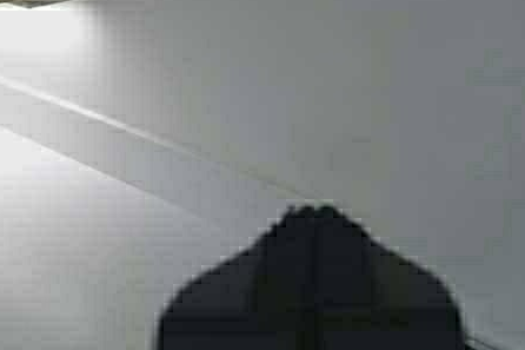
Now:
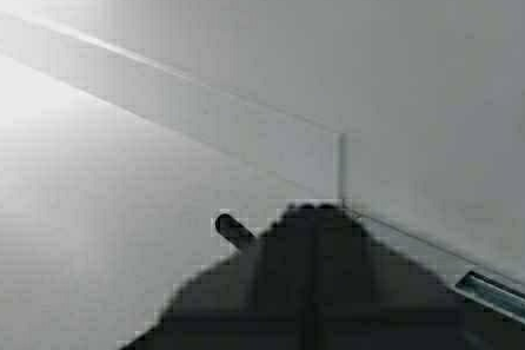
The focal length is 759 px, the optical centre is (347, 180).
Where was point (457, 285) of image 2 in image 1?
out of view
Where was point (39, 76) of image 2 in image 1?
[37, 148]
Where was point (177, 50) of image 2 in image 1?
[174, 124]
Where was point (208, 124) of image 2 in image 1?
[203, 197]
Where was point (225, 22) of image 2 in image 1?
[221, 99]
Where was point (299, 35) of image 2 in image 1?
[293, 112]
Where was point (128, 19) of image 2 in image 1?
[127, 94]
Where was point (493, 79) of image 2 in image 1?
[482, 156]
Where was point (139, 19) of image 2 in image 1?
[138, 95]
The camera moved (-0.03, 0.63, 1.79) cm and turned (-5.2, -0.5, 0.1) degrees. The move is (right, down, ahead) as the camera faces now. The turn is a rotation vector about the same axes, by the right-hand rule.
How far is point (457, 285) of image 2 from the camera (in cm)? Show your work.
In image 1: out of view, so can't triangulate
Depth by eye ~ 90.1 cm
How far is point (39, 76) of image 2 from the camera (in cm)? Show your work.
In image 1: (37, 148)
Lens distortion: small
Without the rotation = (37, 148) rotated by (5.2, 0.5, -0.1) degrees = (42, 79)
Parallax in x = 42 - 39 = 3 px, too small to triangulate
Depth by eye ~ 132.0 cm
